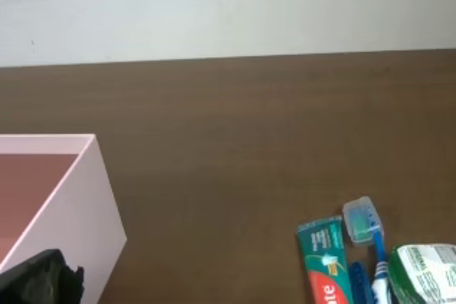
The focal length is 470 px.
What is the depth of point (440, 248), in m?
0.283
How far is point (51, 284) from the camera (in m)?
0.086
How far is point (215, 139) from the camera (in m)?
0.457
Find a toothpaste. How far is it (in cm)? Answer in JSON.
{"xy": [321, 232], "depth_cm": 32.6}
